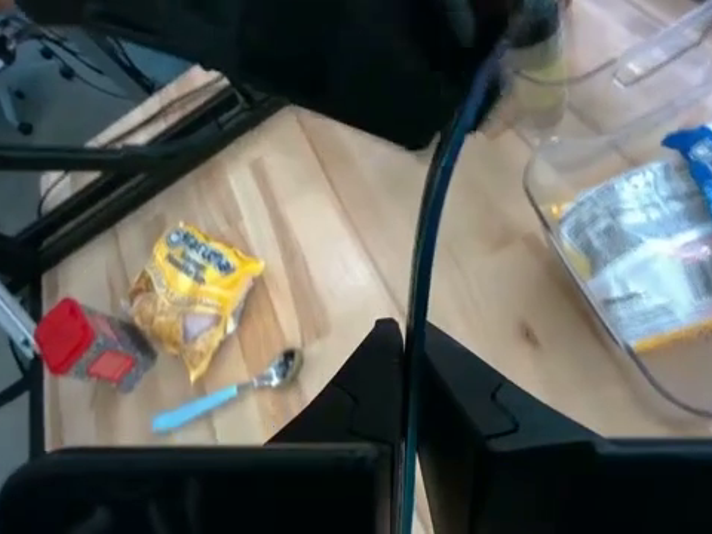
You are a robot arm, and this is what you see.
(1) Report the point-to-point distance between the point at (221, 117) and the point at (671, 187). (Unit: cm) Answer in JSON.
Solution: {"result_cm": 45.9}
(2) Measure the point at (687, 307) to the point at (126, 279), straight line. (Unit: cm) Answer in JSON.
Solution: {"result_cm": 51.2}
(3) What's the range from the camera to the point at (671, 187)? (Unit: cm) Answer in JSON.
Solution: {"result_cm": 28.9}
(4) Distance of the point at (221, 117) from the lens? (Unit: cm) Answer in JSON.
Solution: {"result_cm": 56.2}
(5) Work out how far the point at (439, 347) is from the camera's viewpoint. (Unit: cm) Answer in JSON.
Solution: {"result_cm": 9.1}
